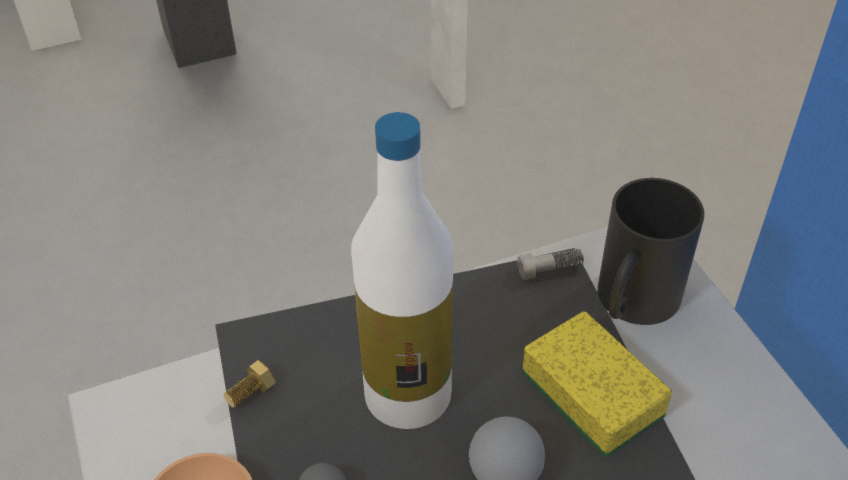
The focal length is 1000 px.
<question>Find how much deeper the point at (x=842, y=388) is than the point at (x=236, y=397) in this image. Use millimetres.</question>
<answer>Around 238 mm</answer>
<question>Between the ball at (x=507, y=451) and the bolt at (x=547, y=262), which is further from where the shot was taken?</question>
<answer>The bolt</answer>
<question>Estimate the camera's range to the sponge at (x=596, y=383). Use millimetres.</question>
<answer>Around 832 mm</answer>
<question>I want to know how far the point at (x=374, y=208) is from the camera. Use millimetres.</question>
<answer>Around 705 mm</answer>
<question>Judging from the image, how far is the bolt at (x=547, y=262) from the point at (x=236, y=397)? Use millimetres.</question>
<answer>Around 318 mm</answer>
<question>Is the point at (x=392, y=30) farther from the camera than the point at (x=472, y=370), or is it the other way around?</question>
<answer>The point at (x=392, y=30)</answer>
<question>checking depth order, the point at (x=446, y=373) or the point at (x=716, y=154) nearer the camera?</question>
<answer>The point at (x=446, y=373)</answer>
